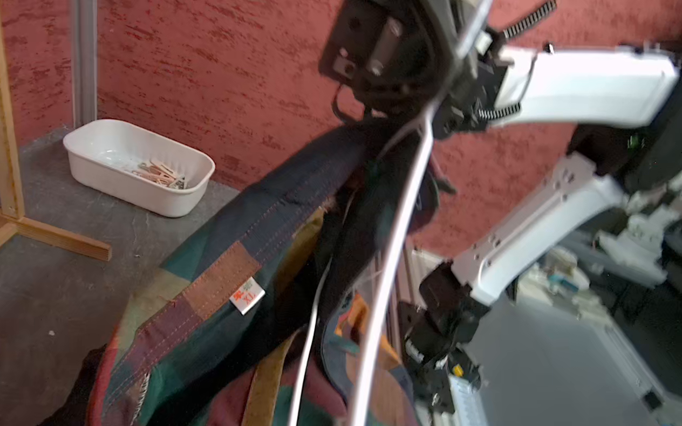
**Let me know the depth of the spot at pixel (278, 180). I need it in cm.**
About 20.3 centimetres.

**Let me know the depth of the spot at pixel (182, 184). I need it in cm.**
About 70.2 centimetres.

**Let me know the depth of the spot at pixel (113, 0). I need it in cm.**
About 67.2 centimetres.

**Let me know the depth of the spot at pixel (179, 0). I need it in cm.**
About 67.2 centimetres.

**Let me know the depth of the spot at pixel (518, 308). I need it in cm.**
About 84.3 centimetres.

**Let me know the depth of the spot at pixel (124, 191). I need it in cm.**
About 59.2 centimetres.

